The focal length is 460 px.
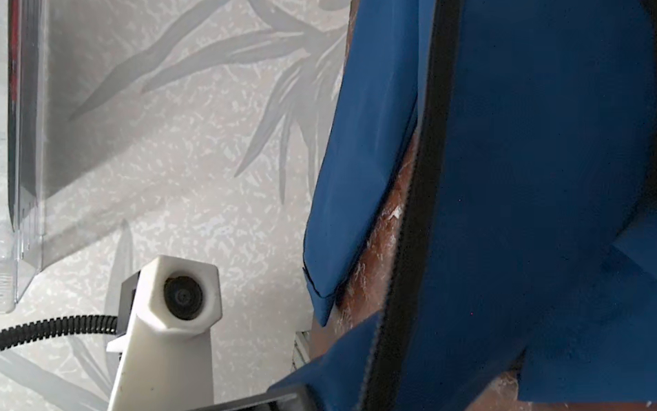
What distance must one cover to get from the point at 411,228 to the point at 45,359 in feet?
2.17

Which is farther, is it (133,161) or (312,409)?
(133,161)

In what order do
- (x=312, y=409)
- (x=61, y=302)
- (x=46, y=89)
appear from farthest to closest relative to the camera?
1. (x=61, y=302)
2. (x=46, y=89)
3. (x=312, y=409)

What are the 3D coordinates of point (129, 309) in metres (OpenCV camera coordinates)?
(-0.089, 0.045, 0.208)

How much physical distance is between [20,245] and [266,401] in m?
0.46

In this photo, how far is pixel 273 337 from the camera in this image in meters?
0.69

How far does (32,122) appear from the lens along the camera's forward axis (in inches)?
19.78

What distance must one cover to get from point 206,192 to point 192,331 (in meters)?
0.43

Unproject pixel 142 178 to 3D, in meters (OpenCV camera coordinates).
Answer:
(-0.233, -0.029, 0.598)

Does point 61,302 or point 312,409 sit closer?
point 312,409

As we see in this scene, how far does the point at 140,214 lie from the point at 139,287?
42.6 cm

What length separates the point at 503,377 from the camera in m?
0.26

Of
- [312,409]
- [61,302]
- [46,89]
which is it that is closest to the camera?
[312,409]

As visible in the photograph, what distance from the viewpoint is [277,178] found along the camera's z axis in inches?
25.35

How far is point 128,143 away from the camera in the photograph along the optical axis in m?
0.59

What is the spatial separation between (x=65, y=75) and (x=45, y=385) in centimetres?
37.0

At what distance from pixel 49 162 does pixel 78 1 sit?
0.17m

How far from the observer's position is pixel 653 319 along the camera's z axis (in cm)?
16.9

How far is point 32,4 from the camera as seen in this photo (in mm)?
476

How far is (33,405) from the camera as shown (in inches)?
23.77

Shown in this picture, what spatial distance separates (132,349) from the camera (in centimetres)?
19.4

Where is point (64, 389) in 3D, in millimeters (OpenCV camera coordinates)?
(-352, 232, 612)
